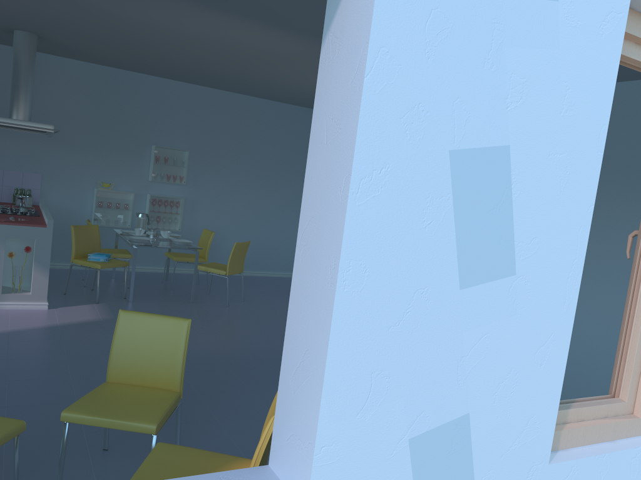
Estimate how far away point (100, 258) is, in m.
5.58
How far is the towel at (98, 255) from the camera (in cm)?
559.9
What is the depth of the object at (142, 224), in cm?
657.1
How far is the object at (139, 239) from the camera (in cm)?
588.1
